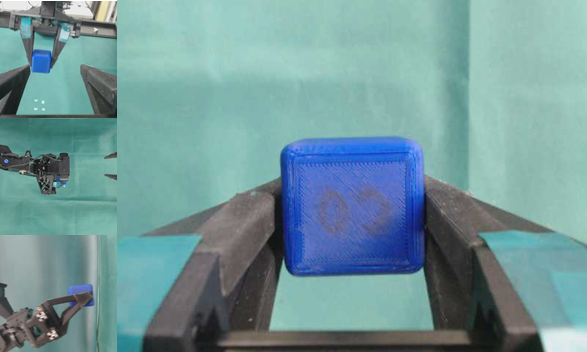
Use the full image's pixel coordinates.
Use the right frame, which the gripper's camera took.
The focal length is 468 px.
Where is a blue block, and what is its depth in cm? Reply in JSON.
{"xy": [352, 206], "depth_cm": 13.2}
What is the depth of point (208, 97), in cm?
30.3
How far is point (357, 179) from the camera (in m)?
0.132
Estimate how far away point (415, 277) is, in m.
0.305
